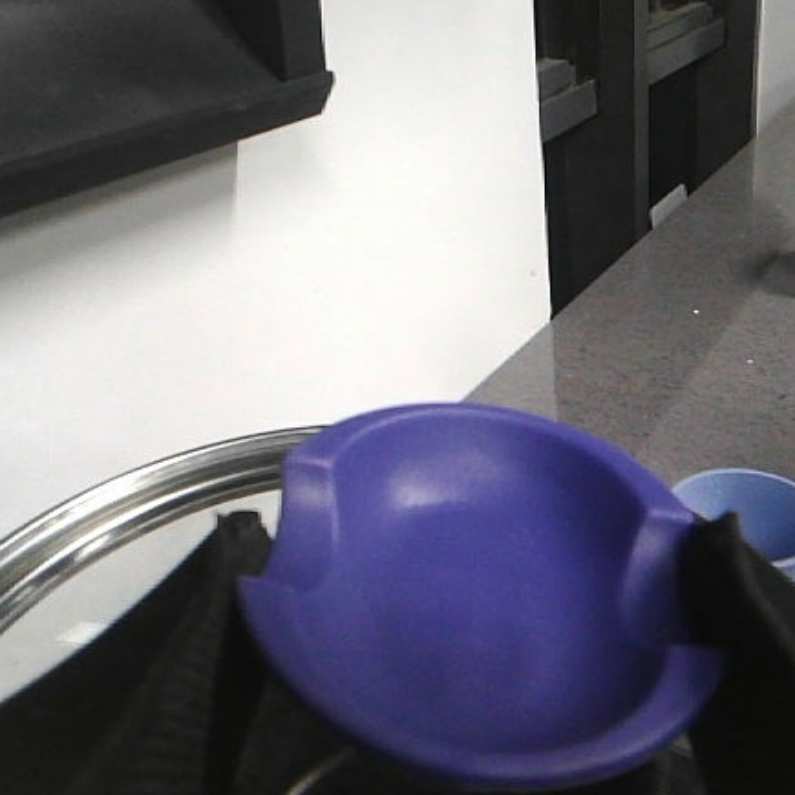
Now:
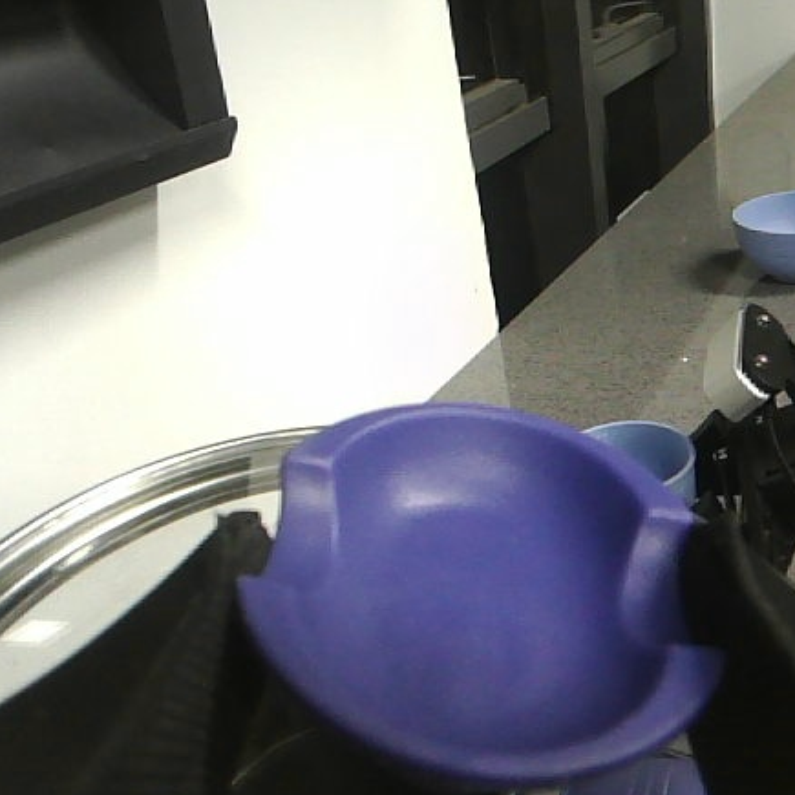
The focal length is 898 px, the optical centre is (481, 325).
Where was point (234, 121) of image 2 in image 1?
[331, 76]
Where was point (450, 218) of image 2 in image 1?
[515, 197]
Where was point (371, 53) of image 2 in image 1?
[455, 18]
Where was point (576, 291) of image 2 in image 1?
[631, 282]
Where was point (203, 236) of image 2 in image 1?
[280, 198]
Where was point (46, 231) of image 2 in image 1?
[127, 180]
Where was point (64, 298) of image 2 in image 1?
[141, 253]
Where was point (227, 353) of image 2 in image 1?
[294, 323]
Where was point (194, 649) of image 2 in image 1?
on the gripper
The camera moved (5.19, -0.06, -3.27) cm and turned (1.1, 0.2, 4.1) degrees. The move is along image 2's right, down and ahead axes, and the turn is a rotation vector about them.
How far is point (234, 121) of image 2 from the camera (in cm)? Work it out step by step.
Match in image 1: (331, 76)
Lens distortion: small
With the camera's turn undone = (331, 76) rotated by (-1.1, -0.2, -4.1) degrees = (312, 106)
Disparity in x = 312 - 234 = 78 px
Pixels from centre = 312 - 481 = -169 px
Depth = (focal length * move right - pixels from centre * move ahead) / disparity = (898 * 5.19 - (-169) * (-3.27)) / 78 = (4660.62 - 552.63) / 78 = 4107.99 / 78 = 52.7 cm
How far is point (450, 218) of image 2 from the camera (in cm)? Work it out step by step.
Match in image 1: (515, 197)
Lens distortion: small
With the camera's turn undone = (515, 197) rotated by (-1.1, -0.2, -4.1) degrees = (503, 213)
Disparity in x = 503 - 450 = 53 px
Pixels from centre = 503 - 481 = 22 px
Depth = (focal length * move right - pixels from centre * move ahead) / disparity = (898 * 5.19 - 22 * (-3.27)) / 53 = (4660.62 - (-71.94)) / 53 = 4732.56 / 53 = 89.3 cm
